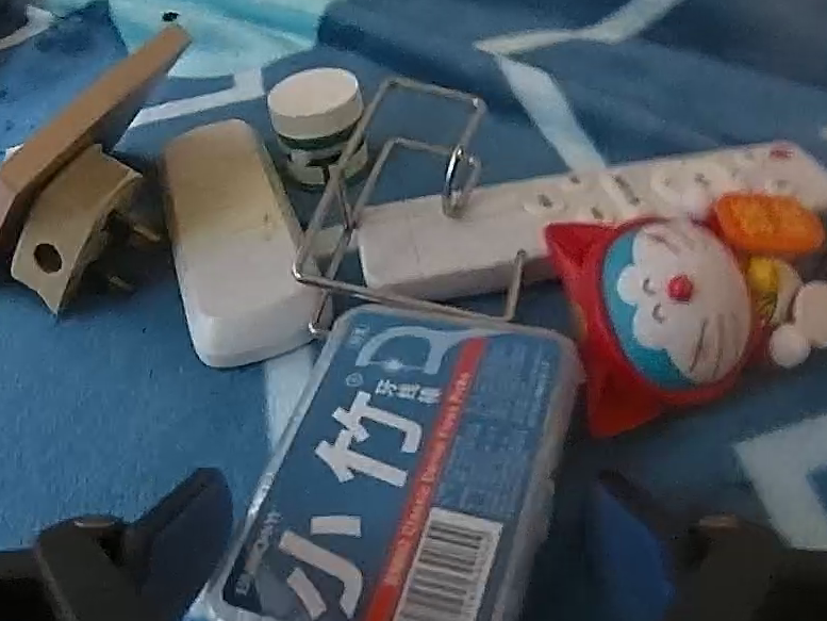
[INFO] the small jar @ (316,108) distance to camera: 25.1 cm
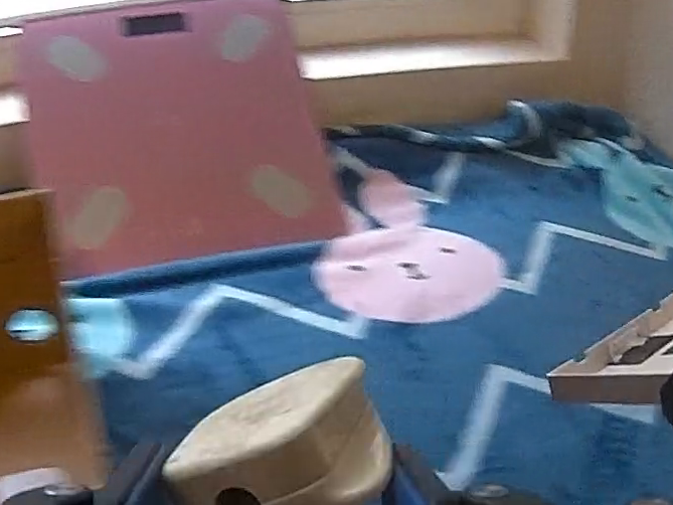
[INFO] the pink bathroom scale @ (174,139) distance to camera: 63.5 cm
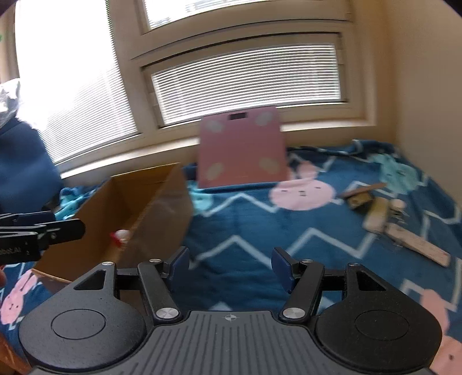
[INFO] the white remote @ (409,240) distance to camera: 28.1 cm
